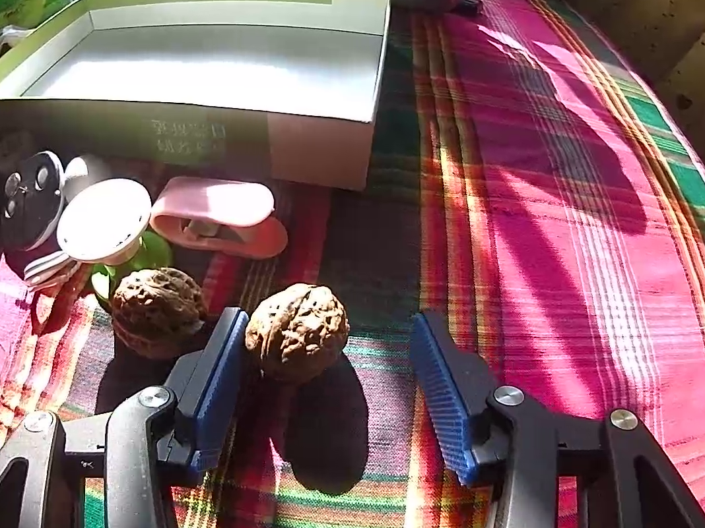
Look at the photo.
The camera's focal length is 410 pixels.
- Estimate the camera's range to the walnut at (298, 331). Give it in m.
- 0.104 m
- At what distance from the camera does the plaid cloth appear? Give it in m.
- 0.166 m
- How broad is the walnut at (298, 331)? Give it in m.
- 0.028 m
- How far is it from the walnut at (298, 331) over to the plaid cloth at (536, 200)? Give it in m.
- 0.125 m
